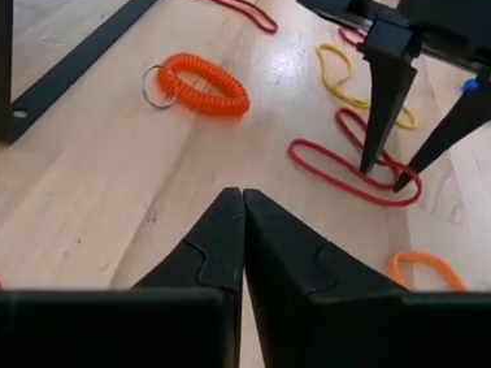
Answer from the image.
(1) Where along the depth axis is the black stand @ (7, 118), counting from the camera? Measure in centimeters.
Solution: 17.8 cm.
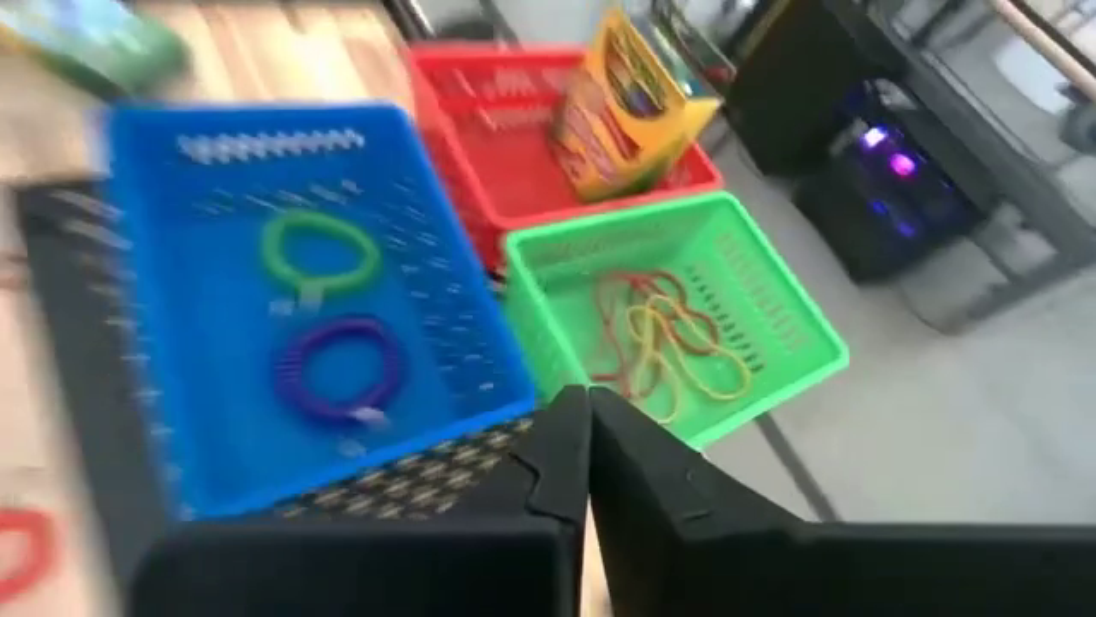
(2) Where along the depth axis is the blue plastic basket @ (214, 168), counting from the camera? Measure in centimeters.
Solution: 22.6 cm.
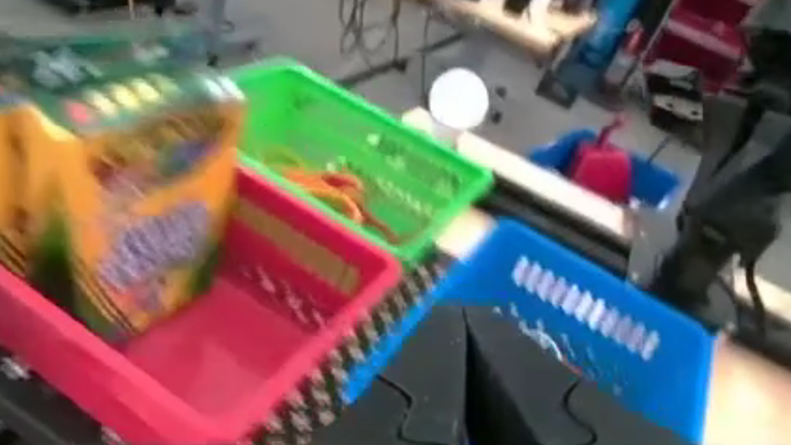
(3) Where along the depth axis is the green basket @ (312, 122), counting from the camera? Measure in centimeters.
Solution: 38.0 cm.
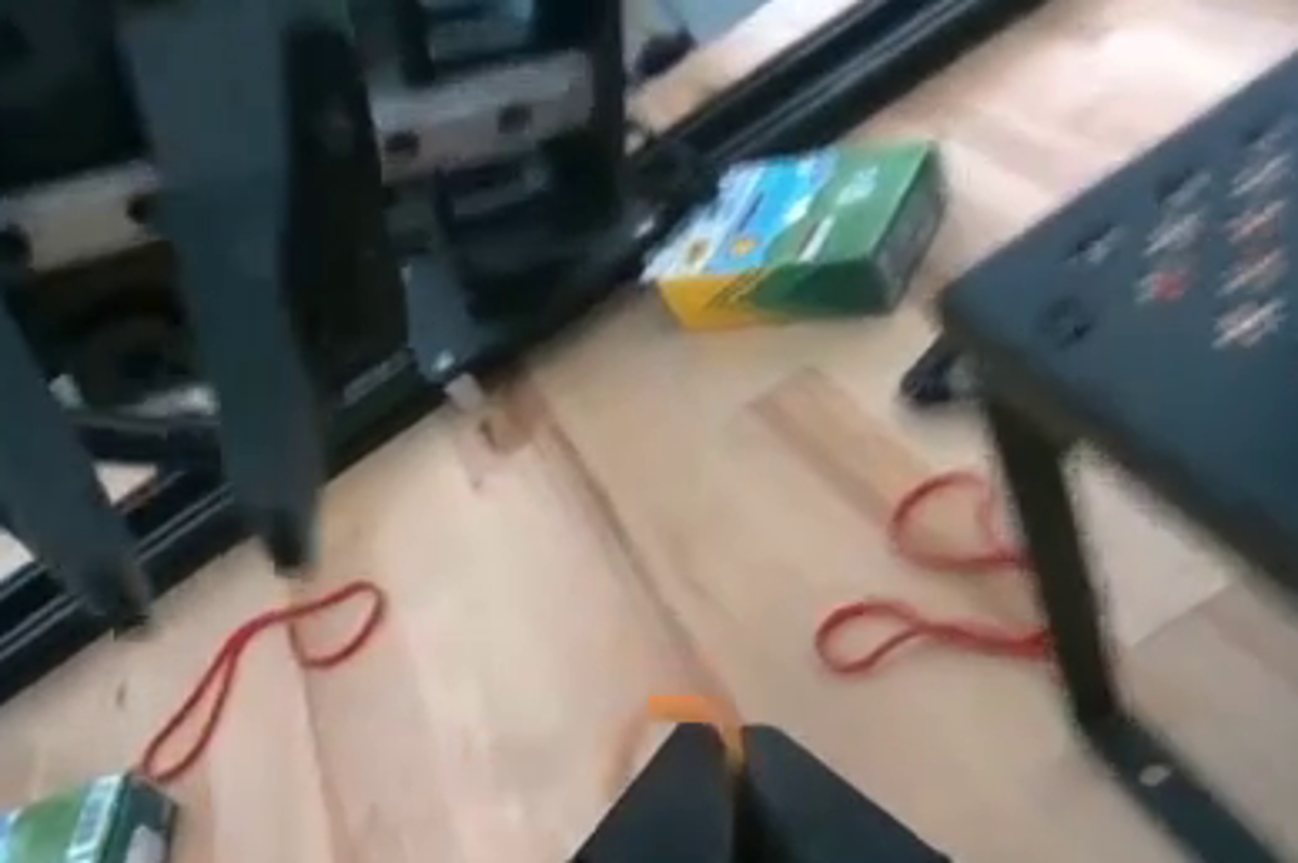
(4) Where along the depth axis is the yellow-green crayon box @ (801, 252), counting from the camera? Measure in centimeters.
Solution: 40.8 cm.
